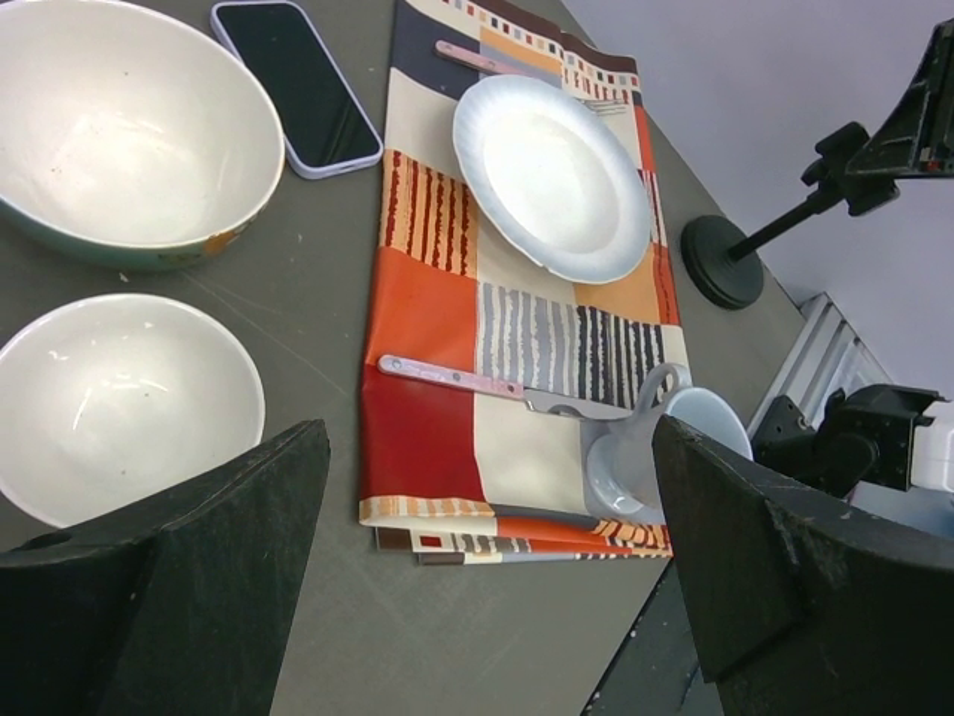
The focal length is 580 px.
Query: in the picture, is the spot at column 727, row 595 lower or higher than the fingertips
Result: In the picture, the spot at column 727, row 595 appears lower than the fingertips.
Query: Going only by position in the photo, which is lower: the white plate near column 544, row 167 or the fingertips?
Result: The fingertips are lower in the photo.
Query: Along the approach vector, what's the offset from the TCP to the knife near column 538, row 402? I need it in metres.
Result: 0.186 metres.
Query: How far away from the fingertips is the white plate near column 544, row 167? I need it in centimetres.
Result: My estimate: 43.6 centimetres.
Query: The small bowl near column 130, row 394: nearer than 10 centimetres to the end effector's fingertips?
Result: No.
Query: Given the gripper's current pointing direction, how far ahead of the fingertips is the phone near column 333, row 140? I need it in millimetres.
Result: About 325 millimetres, forward only.
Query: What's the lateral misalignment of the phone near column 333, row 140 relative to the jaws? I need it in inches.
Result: Should be 4.7 inches left.
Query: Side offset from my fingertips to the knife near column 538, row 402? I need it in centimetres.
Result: Around 3.9 centimetres right.
